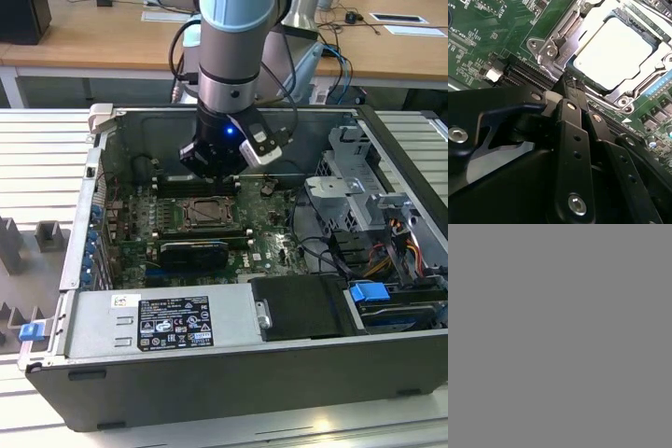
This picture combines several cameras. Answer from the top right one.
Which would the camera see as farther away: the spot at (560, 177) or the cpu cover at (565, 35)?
The cpu cover at (565, 35) is further away.

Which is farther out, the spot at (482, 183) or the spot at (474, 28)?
The spot at (474, 28) is the more distant one.

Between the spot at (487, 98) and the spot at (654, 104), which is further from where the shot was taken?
The spot at (654, 104) lies farther out.

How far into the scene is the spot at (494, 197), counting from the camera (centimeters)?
It's 6.2 centimetres away.

